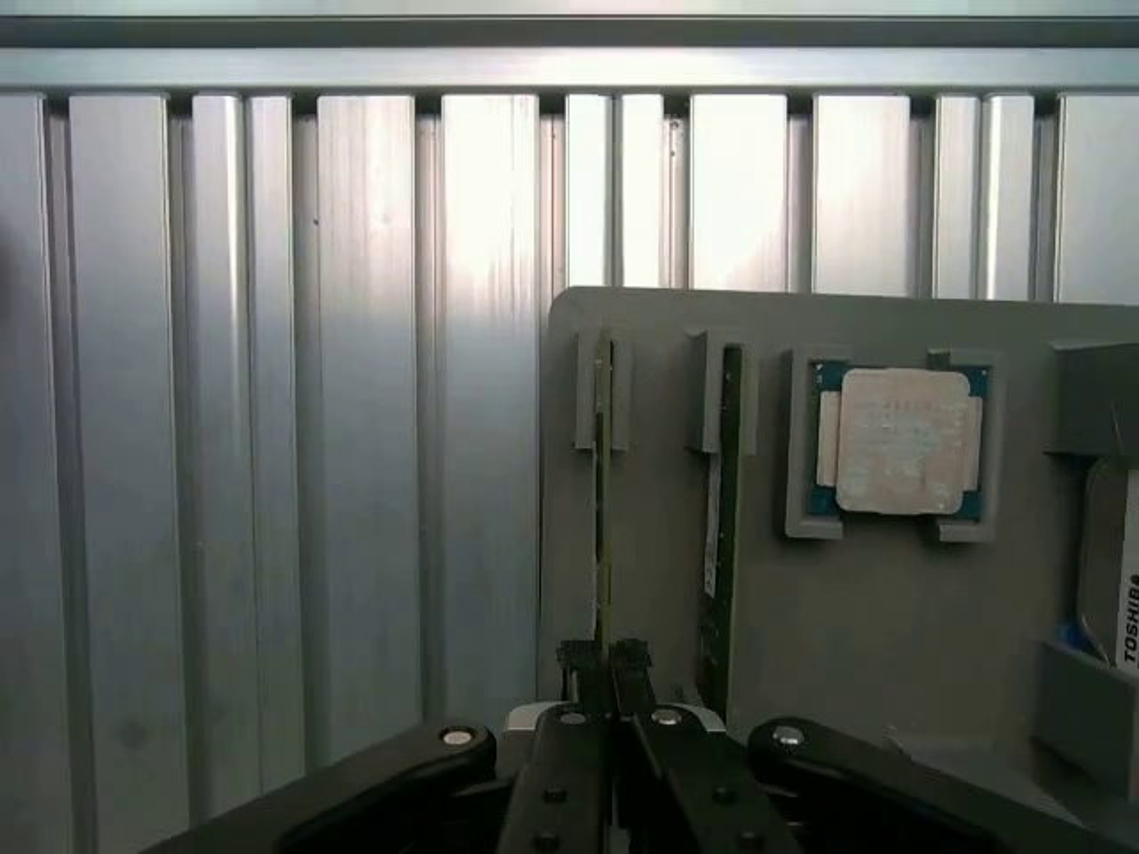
the square silver processor chip width, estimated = 4.2 centimeters
the square silver processor chip z-depth = 20.6 centimeters
